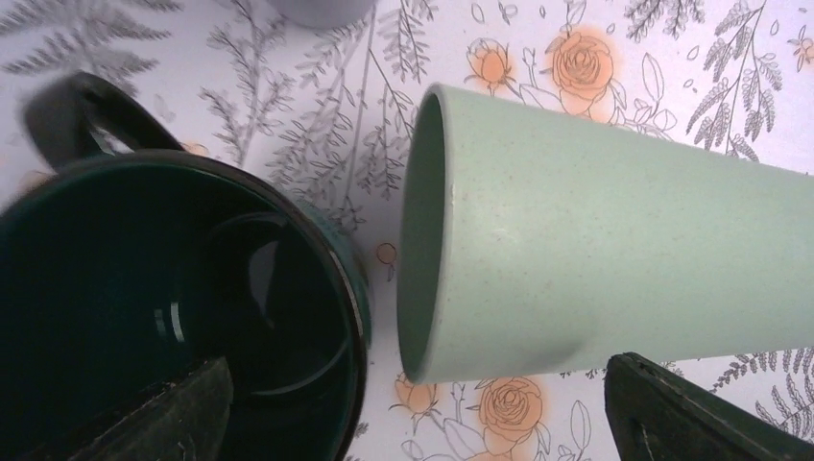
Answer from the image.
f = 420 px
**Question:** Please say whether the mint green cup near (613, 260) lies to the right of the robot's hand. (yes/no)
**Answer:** Yes

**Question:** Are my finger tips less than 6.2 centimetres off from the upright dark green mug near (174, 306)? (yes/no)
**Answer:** No

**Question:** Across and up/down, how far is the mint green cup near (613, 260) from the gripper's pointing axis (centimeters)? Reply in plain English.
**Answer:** Go 4.4 centimetres right and 2.6 centimetres up.

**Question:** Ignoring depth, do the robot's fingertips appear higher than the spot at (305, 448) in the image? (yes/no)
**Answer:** Yes.

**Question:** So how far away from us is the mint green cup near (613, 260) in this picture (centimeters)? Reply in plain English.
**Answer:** That's 9.3 centimetres.

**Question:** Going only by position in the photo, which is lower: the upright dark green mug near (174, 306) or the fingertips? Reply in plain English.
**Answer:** In the photo, the fingertips appear lower than the upright dark green mug near (174, 306).

